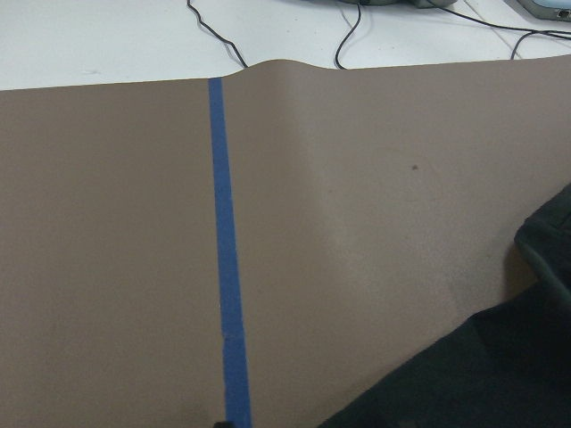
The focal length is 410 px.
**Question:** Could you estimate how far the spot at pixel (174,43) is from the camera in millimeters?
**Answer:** 561 mm.

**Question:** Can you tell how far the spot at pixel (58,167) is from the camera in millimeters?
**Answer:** 256 mm.

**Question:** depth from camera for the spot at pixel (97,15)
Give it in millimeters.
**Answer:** 605 mm.

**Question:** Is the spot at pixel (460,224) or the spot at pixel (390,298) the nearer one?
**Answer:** The spot at pixel (390,298).

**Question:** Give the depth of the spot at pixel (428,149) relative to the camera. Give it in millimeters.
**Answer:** 274 mm.

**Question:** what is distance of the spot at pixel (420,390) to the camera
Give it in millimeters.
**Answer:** 172 mm.

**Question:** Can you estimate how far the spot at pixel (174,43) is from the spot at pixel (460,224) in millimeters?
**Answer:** 476 mm.

